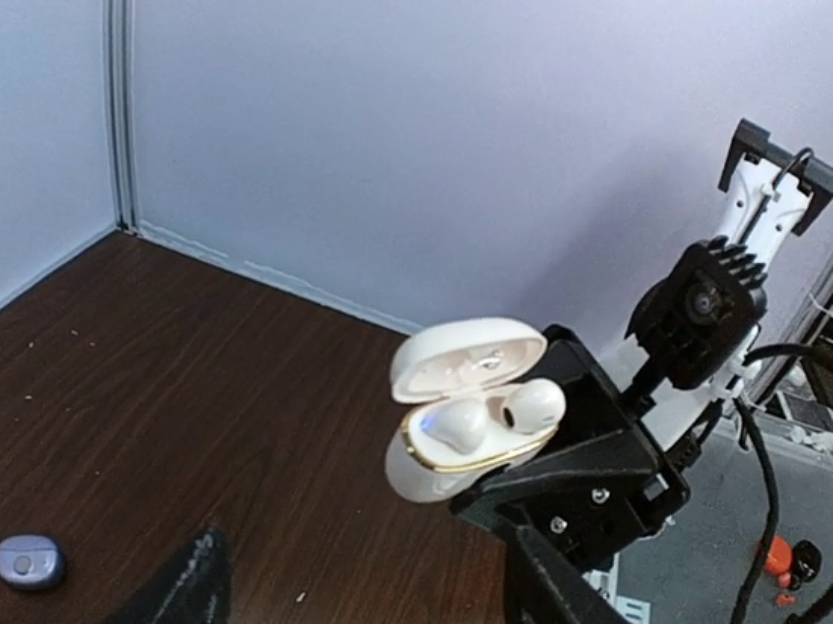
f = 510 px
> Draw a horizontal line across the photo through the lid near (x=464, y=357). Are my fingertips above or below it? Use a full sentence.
In the photo, the fingertips are below the lid near (x=464, y=357).
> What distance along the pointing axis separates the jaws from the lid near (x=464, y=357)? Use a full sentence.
The forward offset of the lid near (x=464, y=357) from the gripper's fingertips along the gripper's axis is 58 mm.
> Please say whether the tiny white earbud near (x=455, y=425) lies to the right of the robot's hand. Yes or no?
Yes.
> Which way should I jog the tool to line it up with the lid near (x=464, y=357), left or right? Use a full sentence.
The side of the gripper that the lid near (x=464, y=357) is on is the right.
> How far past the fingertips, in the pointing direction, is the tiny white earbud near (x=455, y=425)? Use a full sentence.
Along the tool axis, the tiny white earbud near (x=455, y=425) sits beyond the tool tip by 40 mm.
